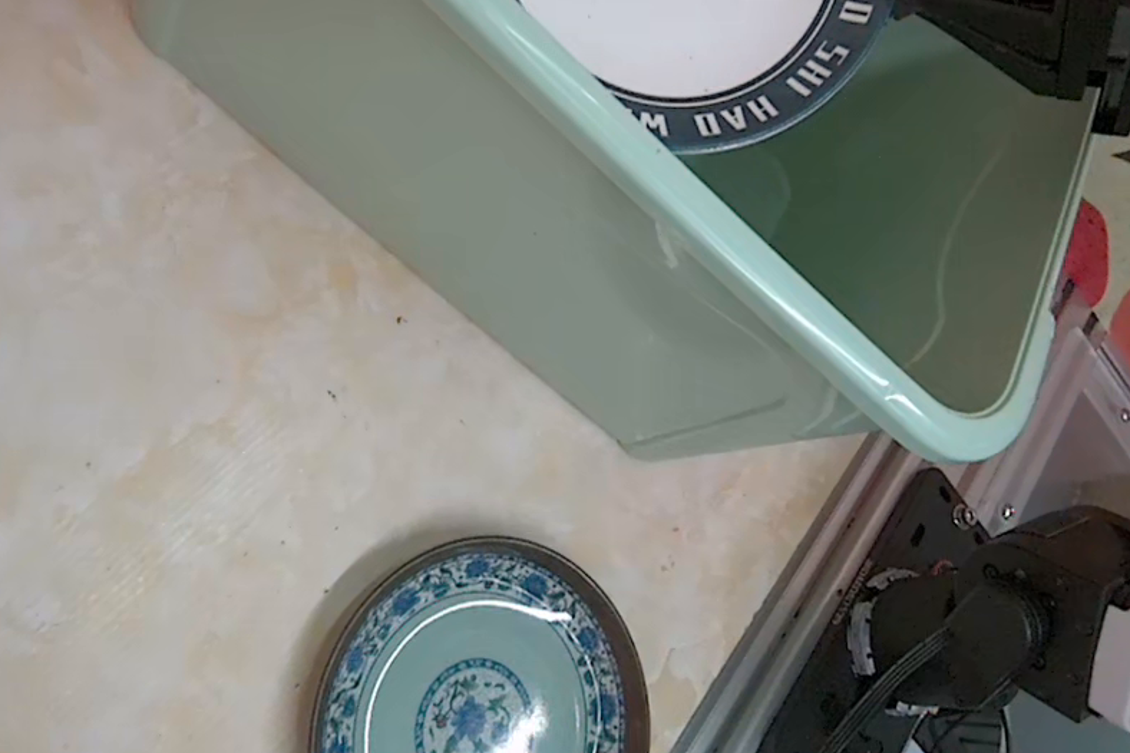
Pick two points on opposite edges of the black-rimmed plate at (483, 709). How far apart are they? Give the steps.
True size: about 14.7 cm
Opposite edges: (311, 745), (647, 745)
Size in pixels = 647 - 311 = 336 px
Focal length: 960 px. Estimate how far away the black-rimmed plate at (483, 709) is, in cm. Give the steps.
Depth = focal length * true size / size in pixels = 960 * 14.7 / 336 = 42.0 cm
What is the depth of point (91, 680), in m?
0.343
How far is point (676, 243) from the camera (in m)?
0.290
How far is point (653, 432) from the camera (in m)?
0.442
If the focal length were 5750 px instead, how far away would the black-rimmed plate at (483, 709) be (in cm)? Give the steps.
Depth = focal length * true size / size in pixels = 5750 * 14.7 / 336 = 251.6 cm
